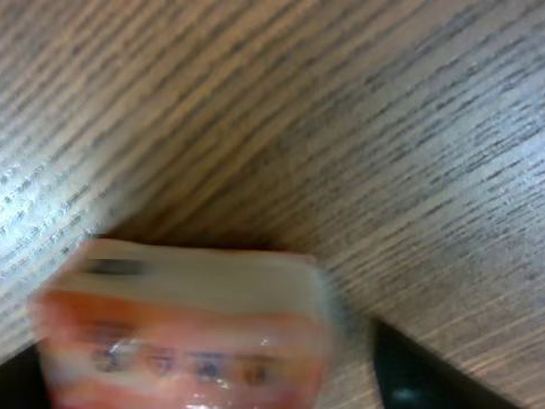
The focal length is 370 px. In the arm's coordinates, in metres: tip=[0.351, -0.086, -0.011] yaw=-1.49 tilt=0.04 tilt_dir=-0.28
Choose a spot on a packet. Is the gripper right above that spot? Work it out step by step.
Packet: pixel (187, 330)
Going straight down, the gripper lands at: (228, 328)
Error right in the image ~ -0.007 m
Error up in the image ~ 0.022 m
Image right, in the arm's axes = (cos(yaw), sin(yaw)) = (cos(-1.49), sin(-1.49)) = (0.081, -0.997)
Image up, in the arm's axes = (-sin(yaw), cos(yaw)) = (0.997, 0.081)
Move = error right * image right + error up * image up = -0.007 * (0.081, -0.997) + 0.022 * (0.997, 0.081) = (0.021, 0.009) m
New position = tip + move = (0.351, -0.086) + (0.021, 0.009) = (0.372, -0.077) m
Length of the move = sqrt(0.021**2 + 0.009**2) = 0.023 m
Lined up (within 0.02 m)? 0.023 >= 0.02, so no
